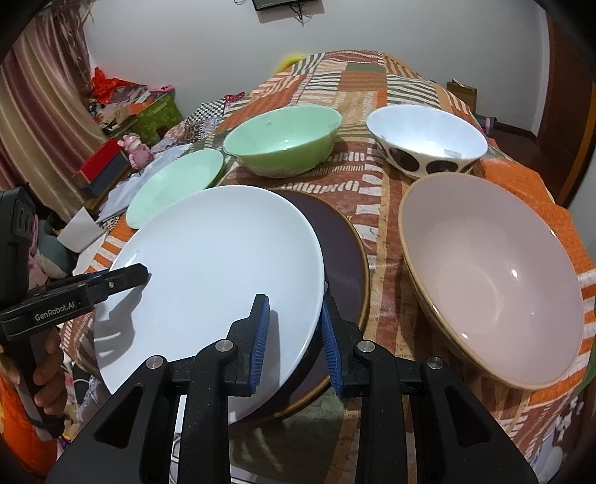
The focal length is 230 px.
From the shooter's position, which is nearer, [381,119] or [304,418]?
[304,418]

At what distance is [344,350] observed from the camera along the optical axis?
0.076 metres

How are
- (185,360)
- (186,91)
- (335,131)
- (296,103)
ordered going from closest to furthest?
(185,360), (335,131), (296,103), (186,91)

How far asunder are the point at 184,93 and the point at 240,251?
6.209 feet

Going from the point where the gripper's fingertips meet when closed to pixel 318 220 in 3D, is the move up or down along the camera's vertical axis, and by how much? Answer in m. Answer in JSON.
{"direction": "up", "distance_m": 0.056}

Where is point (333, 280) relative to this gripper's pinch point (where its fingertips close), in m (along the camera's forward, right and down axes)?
(0.006, 0.024, -0.017)

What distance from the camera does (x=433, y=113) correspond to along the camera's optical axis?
0.225 metres

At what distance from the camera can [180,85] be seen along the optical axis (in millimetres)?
1311

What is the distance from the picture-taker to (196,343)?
132mm

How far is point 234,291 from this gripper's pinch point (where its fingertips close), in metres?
0.044

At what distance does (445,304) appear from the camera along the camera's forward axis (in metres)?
0.121

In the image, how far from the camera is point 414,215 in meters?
0.120

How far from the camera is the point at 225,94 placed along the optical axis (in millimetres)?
1392

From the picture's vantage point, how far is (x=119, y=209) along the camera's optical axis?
63.6 cm

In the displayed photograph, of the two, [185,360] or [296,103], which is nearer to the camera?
[185,360]

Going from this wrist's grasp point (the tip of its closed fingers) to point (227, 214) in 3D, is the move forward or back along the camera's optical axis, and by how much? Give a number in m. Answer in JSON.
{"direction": "forward", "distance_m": 0.050}

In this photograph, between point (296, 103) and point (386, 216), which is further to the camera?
point (296, 103)

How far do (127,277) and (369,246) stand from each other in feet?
0.621

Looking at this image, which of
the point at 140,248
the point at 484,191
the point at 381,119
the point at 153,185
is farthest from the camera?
the point at 153,185

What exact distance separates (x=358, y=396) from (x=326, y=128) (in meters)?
0.275

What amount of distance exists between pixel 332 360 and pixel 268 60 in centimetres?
169.9

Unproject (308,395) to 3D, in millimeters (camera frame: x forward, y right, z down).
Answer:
(97, 8, 73)

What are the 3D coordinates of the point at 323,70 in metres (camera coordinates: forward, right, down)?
(0.490, 0.086, -0.481)

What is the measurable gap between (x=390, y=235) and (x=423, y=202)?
0.040m

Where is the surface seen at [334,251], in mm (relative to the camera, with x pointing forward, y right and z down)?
(147, 28, 2)

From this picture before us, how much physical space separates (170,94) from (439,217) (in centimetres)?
199.4

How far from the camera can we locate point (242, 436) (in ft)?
0.324
